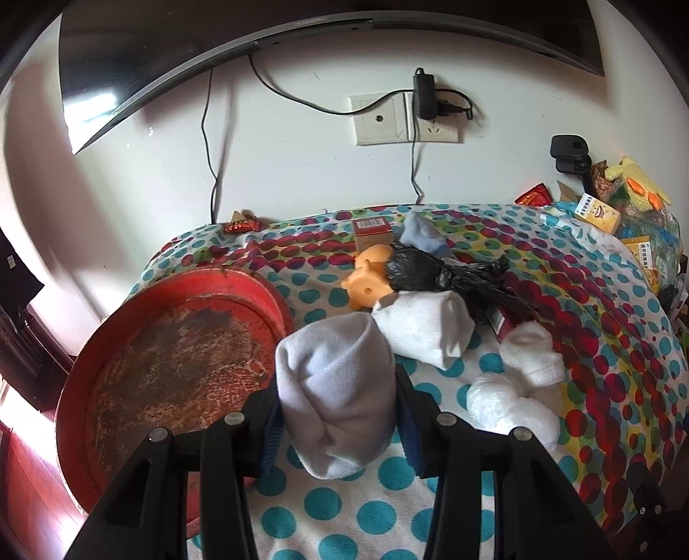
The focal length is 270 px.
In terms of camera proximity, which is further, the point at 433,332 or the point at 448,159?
the point at 448,159

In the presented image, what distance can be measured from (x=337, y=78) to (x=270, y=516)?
1.704 ft

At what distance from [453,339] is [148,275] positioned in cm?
45.9

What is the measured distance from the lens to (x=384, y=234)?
30.2 cm

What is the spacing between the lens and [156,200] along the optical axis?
0.441 meters

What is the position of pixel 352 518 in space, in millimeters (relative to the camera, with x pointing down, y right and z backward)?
(143, 8, -127)

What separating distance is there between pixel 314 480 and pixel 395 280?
0.169 m

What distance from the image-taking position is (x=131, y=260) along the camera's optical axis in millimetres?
545

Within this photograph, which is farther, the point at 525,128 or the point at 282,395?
the point at 525,128

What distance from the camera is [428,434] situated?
6.8 centimetres

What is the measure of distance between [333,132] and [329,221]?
15.5 centimetres

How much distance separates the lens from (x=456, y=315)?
0.179 metres

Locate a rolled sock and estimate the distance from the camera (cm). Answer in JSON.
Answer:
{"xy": [336, 401], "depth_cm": 8.7}

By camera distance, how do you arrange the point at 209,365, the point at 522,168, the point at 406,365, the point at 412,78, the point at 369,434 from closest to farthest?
the point at 369,434 < the point at 406,365 < the point at 209,365 < the point at 412,78 < the point at 522,168

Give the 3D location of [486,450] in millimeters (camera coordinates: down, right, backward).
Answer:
(46, 44, -60)

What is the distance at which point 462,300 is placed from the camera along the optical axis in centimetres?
18.4

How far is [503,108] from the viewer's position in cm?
30.1

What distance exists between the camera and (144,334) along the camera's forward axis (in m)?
0.292

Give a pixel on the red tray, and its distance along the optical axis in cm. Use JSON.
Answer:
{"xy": [172, 371], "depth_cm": 24.0}
